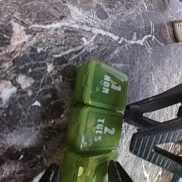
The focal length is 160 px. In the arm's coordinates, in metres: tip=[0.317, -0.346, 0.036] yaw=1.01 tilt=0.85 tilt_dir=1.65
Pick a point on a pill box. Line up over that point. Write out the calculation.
Pill box: at (97, 111)
Where the gripper would land: (85, 169)
Gap right in the image ≈ 0.009 m
Gap up in the image ≈ 0.037 m
Image right, in the arm's axes = (cos(yaw), sin(yaw)) = (cos(1.01), sin(1.01)) = (0.532, 0.847)
Image up, in the arm's axes = (-sin(yaw), cos(yaw)) = (-0.847, 0.532)
Move = gap right · image right + gap up · image up = 0.009 · (0.532, 0.847) + 0.037 · (-0.847, 0.532) = (-0.027, 0.027) m
Target = tip + move = (0.317, -0.346) + (-0.027, 0.027) = (0.290, -0.319) m
Distance to move = √((-0.027)² + 0.027²) = 0.038 m
Lined up already (within 0.02 m)? 0.038 ≥ 0.02, so no
